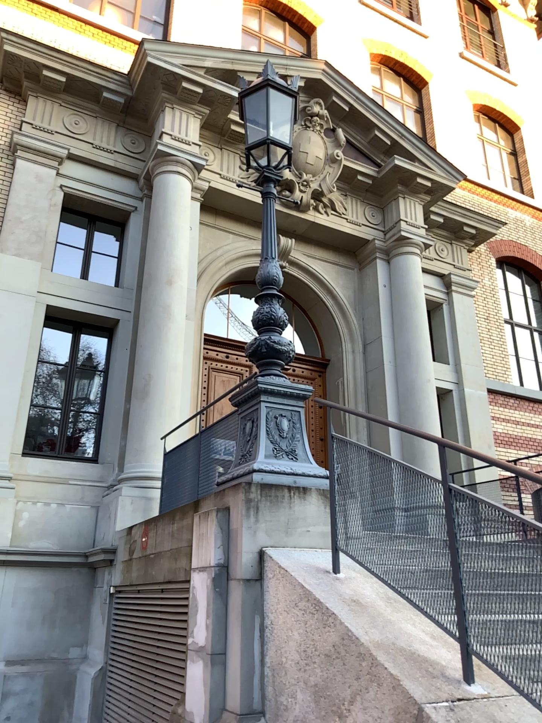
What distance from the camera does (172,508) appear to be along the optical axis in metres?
4.71

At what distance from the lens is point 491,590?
231 cm

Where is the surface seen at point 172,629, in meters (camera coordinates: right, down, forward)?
(-0.67, 1.88, 4.09)

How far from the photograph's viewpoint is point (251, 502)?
3.67 m

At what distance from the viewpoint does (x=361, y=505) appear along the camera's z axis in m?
3.28

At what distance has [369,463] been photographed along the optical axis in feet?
10.8

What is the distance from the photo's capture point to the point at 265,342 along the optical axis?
4527mm

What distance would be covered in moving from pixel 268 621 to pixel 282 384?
1.61 metres

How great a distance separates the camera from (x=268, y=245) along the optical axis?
4707 mm

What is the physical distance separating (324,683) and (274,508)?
1.12 meters

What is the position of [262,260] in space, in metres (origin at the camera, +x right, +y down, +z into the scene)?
(-0.06, -0.74, 4.71)

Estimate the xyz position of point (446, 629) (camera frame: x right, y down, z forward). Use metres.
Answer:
(0.75, 1.17, 2.55)

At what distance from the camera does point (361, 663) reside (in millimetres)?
2545

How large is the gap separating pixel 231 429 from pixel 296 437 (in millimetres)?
541

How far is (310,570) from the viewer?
10.7ft

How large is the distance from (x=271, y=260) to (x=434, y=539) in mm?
2670

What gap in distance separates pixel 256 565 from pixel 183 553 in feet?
2.45
